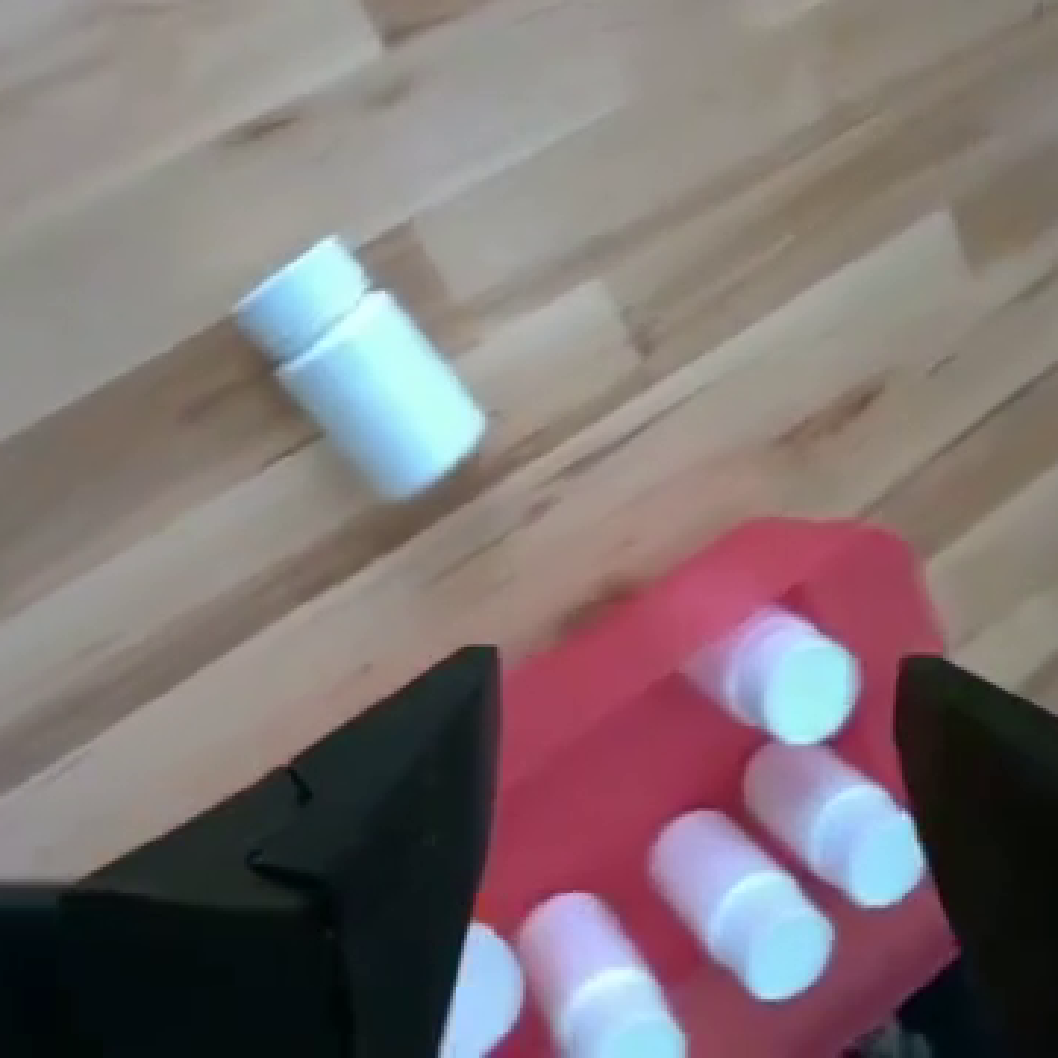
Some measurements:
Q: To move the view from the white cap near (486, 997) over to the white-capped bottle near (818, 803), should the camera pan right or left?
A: right
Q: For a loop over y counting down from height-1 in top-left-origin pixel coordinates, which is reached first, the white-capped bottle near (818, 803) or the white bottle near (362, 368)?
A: the white-capped bottle
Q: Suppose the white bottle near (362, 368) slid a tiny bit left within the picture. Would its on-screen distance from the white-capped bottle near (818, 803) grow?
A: yes
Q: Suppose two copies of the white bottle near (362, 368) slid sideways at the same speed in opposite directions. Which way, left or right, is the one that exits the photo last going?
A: right
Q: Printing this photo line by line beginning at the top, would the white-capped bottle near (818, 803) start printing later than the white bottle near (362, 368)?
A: yes
